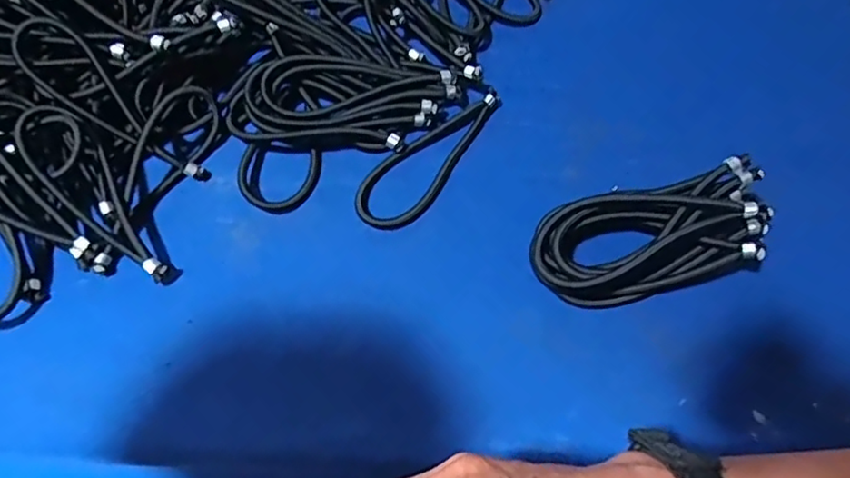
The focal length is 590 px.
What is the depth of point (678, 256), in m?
0.427
